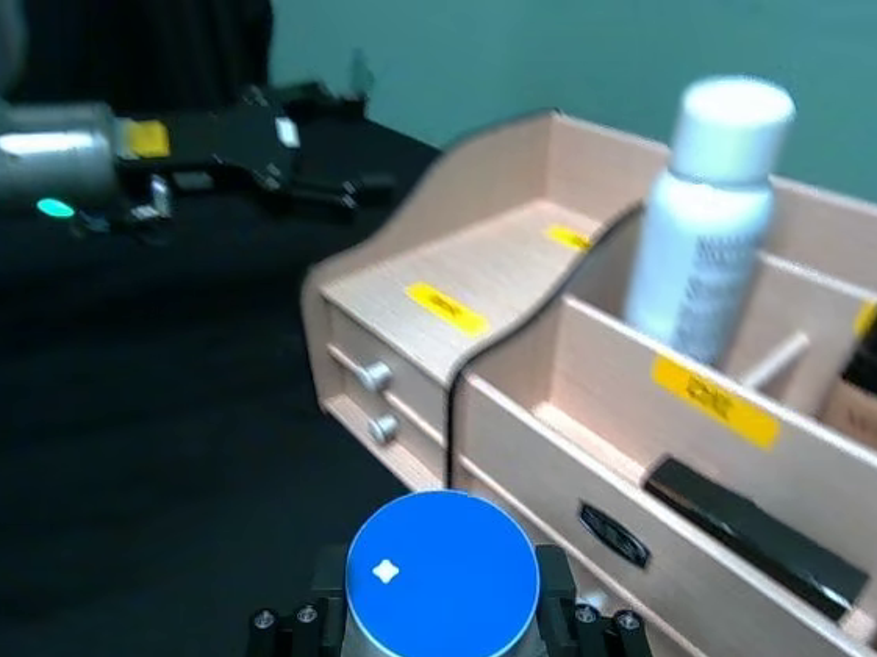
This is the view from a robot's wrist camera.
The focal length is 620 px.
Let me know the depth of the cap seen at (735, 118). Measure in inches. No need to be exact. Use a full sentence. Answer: The range from the camera to the cap seen at (735, 118) is 8 in.
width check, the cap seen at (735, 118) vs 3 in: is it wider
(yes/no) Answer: no
